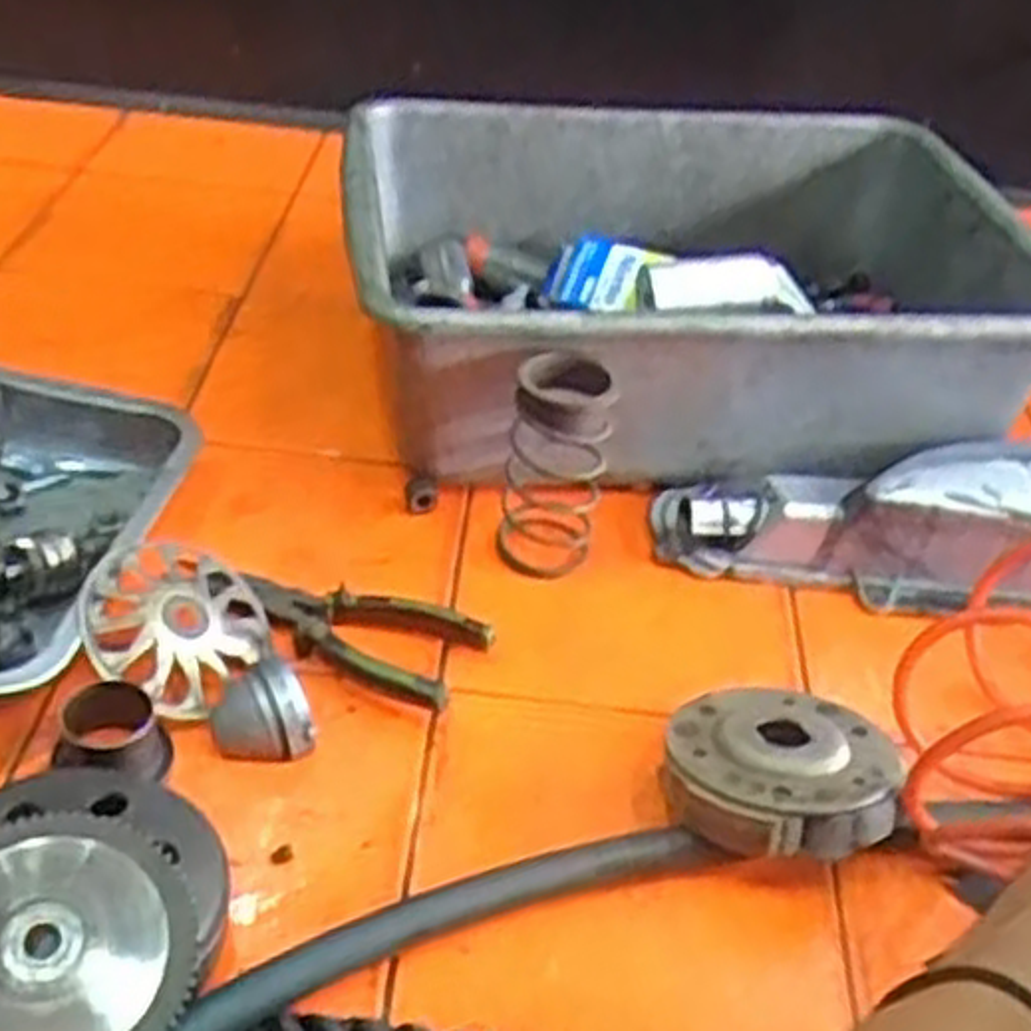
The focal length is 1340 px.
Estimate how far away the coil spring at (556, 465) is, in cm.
79.0
